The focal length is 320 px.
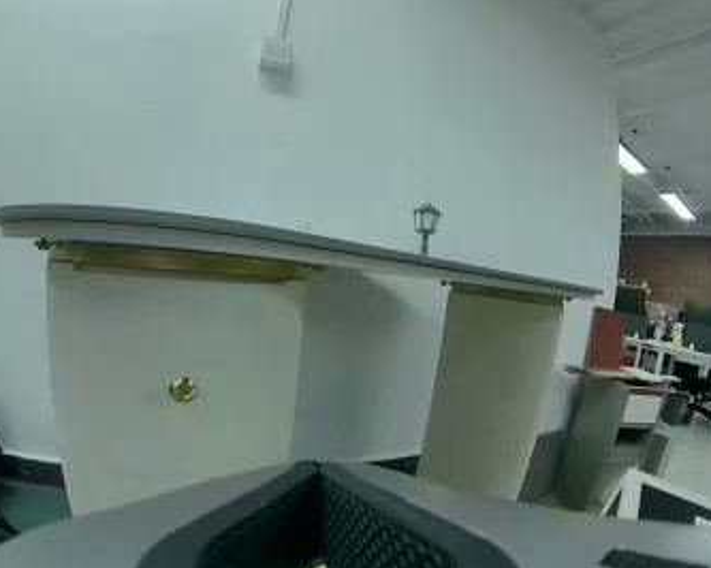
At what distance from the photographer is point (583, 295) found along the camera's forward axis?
61.3 cm

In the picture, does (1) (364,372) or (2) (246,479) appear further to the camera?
(1) (364,372)

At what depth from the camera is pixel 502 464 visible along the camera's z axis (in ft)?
2.156

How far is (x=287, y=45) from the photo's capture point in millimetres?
796

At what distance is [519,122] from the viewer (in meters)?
1.201

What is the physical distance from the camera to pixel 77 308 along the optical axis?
0.863ft

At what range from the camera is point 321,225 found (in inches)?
35.68

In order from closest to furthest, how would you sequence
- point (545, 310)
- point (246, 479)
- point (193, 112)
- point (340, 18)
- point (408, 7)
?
1. point (246, 479)
2. point (545, 310)
3. point (193, 112)
4. point (340, 18)
5. point (408, 7)

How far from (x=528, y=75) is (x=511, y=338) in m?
1.259

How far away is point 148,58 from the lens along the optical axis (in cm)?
67.9

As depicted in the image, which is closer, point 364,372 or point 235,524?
point 235,524

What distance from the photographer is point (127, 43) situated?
648mm

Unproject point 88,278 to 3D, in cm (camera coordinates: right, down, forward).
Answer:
(-26.8, -0.9, 26.3)

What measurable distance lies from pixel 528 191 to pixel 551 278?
39.7 centimetres

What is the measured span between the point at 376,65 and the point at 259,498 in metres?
1.162

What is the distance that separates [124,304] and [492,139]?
4.201 feet

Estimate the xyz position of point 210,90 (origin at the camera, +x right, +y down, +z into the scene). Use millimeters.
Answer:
(-384, -536, 757)

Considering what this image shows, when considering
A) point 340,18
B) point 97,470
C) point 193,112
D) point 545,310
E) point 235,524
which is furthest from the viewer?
point 340,18

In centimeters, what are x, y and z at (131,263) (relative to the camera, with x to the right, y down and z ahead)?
(-21.8, -2.2, 27.1)

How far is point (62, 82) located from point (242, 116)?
0.525m

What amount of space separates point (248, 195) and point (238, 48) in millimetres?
446

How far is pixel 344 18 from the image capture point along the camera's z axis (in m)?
0.888

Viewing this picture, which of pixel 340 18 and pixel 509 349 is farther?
pixel 340 18
